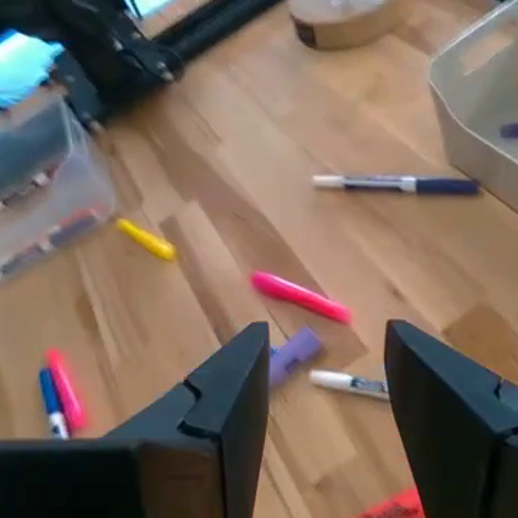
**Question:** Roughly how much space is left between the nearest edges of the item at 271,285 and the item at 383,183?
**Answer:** Roughly 9.2 centimeters

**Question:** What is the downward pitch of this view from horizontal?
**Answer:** Roughly 51°

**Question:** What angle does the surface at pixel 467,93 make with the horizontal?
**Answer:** Roughly 82°

